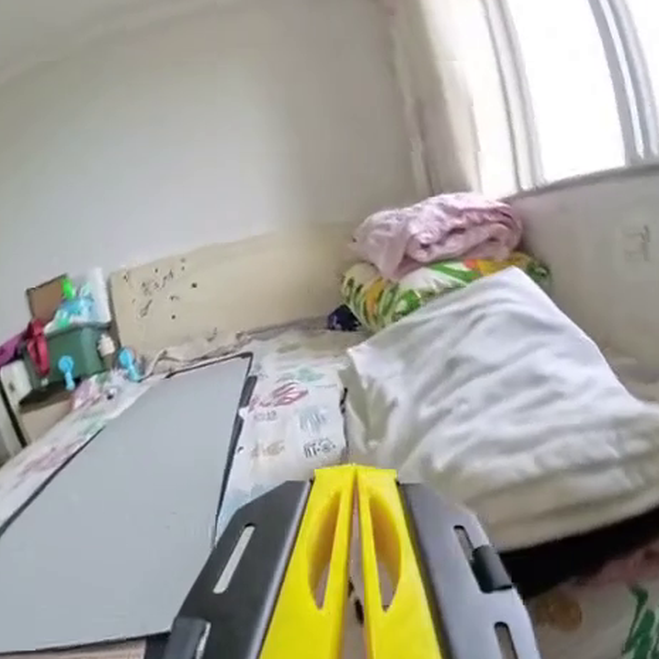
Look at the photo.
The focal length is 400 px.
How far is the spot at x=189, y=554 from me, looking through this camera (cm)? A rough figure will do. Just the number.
57
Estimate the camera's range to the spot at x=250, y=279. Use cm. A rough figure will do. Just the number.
344
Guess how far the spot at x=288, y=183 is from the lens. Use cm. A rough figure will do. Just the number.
342
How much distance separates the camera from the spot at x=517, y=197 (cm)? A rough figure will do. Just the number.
206
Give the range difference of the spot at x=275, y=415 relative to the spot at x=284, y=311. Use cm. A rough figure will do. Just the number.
-216
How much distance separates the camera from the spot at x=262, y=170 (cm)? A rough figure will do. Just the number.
339
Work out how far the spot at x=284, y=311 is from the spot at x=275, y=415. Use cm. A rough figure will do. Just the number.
221
